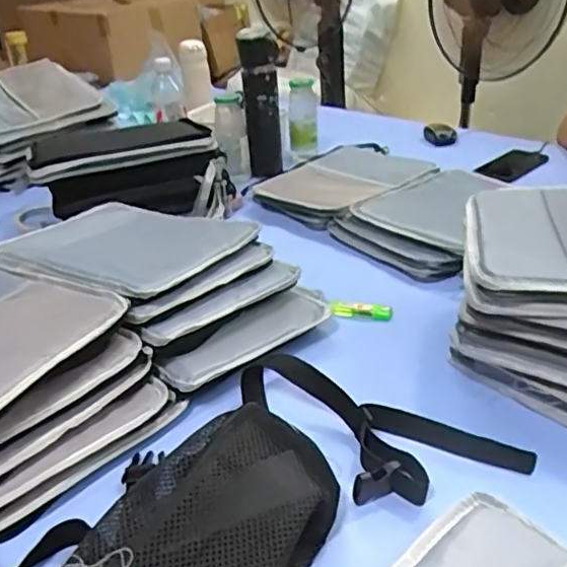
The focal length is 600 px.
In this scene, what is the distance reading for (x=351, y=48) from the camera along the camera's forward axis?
237.7cm

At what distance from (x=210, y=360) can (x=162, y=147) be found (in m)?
0.437

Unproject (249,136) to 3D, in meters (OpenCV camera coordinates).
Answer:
(-0.066, -0.281, 1.134)

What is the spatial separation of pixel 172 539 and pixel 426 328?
1.344 ft

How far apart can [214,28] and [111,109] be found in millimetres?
1458

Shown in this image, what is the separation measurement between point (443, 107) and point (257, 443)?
231.8 cm

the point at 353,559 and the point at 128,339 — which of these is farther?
the point at 128,339

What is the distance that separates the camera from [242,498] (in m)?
0.413

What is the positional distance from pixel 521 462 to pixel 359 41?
218.8 centimetres

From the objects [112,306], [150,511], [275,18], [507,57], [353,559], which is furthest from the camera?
[275,18]

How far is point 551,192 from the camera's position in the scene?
65.6cm

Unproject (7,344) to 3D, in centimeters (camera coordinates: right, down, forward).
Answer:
(-24.3, 5.4, 52.6)

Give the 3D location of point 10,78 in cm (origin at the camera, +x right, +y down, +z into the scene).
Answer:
(-54.8, -41.2, 119.6)

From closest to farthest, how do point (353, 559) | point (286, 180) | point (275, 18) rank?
point (353, 559), point (286, 180), point (275, 18)

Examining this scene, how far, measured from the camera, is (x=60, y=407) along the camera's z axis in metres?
0.510

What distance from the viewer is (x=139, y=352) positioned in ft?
1.836

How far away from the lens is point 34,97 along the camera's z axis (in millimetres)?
1177

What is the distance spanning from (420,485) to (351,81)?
7.272 feet

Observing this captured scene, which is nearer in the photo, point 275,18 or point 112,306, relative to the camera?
point 112,306

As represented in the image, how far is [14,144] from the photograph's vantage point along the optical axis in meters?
1.130

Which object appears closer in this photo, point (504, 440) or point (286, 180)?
point (504, 440)

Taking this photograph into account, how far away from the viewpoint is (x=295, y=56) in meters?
2.460

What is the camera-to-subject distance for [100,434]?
0.519 meters
